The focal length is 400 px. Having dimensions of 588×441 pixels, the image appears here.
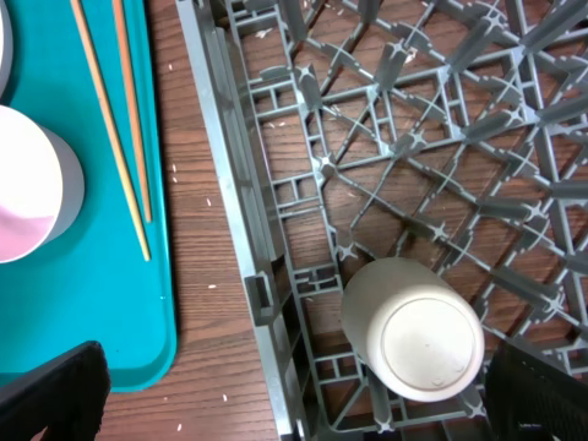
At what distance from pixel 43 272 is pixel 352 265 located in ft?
0.885

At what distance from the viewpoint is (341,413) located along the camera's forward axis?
31.4 centimetres

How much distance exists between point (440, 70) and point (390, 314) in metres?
0.189

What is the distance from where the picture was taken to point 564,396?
6.9cm

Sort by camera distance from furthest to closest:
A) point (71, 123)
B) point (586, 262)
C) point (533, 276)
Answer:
point (71, 123)
point (533, 276)
point (586, 262)

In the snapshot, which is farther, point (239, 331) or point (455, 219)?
point (239, 331)

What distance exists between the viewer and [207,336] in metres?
0.338

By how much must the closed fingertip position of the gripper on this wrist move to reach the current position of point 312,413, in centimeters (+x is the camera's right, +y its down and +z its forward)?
(1.4, 11.3, 20.8)

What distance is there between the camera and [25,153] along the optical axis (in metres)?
0.334

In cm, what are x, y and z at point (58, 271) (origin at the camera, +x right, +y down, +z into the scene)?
(-20.7, 4.5, 34.8)

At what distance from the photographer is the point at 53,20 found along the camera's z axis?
13.03 inches

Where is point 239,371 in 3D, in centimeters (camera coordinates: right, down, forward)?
(-4.6, 12.8, 33.7)

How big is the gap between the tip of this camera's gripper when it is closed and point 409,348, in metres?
0.104

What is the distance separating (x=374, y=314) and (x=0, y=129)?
323 mm

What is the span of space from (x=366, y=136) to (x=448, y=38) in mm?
95

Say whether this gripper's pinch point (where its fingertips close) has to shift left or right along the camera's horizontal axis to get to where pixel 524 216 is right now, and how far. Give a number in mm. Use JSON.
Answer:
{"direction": "right", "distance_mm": 128}

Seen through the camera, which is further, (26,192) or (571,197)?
(26,192)

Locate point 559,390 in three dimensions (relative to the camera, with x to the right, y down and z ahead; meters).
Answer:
(0.048, 0.030, 0.071)

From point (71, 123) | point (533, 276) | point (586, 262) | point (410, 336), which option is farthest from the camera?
point (71, 123)

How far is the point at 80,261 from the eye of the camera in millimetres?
345

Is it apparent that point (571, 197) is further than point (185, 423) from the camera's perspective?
No

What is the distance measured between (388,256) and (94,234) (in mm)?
247

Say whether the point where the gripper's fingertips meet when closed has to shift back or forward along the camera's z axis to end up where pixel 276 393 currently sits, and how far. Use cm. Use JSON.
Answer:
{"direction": "forward", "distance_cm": 13.3}

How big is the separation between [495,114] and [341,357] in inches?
8.00

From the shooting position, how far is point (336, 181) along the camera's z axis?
314 mm

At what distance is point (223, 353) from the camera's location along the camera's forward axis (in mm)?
338

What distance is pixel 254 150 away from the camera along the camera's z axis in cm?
28.2
